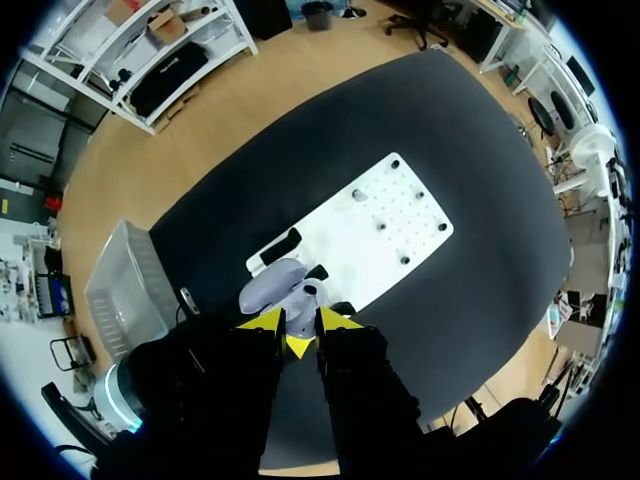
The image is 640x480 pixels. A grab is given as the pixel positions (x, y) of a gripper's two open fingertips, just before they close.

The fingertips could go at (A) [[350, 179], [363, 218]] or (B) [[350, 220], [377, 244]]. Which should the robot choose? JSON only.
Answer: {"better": "A", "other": "misses"}

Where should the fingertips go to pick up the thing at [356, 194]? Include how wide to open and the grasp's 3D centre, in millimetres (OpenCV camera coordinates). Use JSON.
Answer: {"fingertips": [[351, 209], [363, 190]], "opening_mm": 34, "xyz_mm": [71, -48, 295]}

